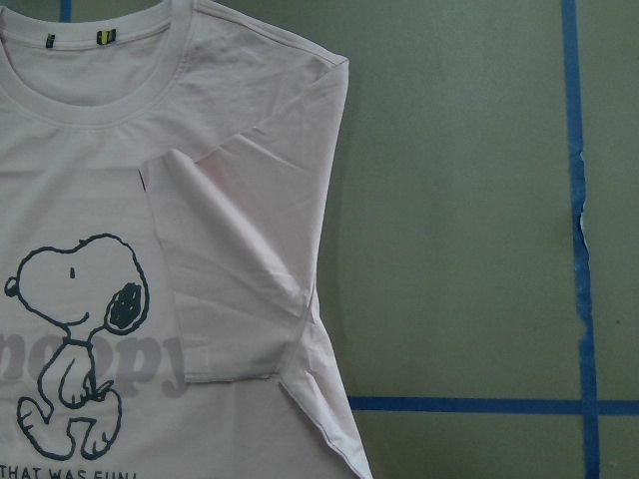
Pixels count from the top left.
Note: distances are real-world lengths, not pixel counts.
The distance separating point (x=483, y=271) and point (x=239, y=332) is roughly 0.18 m.
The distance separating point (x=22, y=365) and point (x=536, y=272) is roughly 0.39 m.
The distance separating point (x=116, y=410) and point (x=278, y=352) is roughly 0.13 m.
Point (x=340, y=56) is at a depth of 0.36 m.
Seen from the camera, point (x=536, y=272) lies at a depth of 0.32 m.
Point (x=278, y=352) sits 0.34 m from the camera.
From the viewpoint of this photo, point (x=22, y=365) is 0.36 m away.
